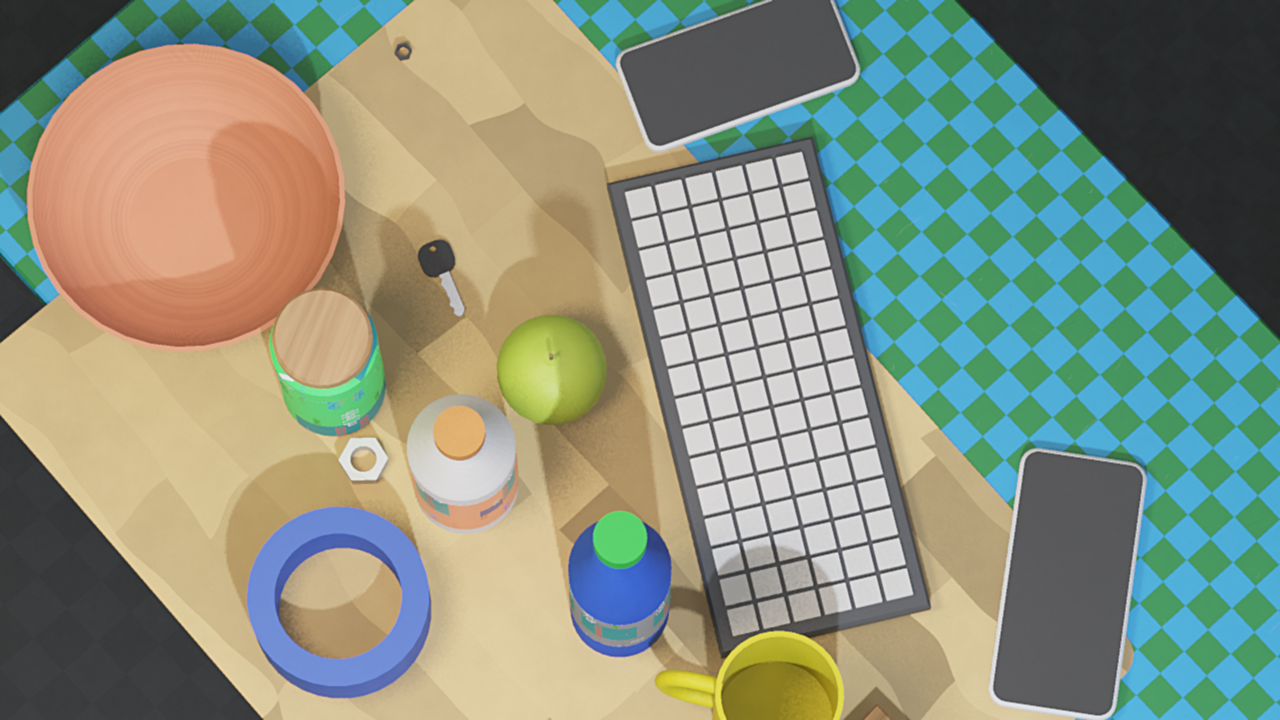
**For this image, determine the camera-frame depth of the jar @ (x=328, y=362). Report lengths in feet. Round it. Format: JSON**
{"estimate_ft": 10}

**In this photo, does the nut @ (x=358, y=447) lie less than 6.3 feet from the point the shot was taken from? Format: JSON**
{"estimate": false}

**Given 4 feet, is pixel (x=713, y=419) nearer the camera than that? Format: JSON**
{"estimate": false}

